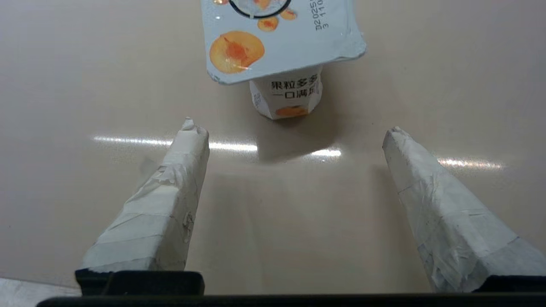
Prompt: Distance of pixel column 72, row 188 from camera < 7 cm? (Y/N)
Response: N

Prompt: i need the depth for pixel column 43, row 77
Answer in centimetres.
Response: roughly 18.4 cm

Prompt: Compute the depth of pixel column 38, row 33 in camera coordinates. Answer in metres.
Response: roughly 0.195 m

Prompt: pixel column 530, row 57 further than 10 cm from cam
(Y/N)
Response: Y

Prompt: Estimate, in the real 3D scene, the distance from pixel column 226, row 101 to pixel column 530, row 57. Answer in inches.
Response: roughly 6.8 in

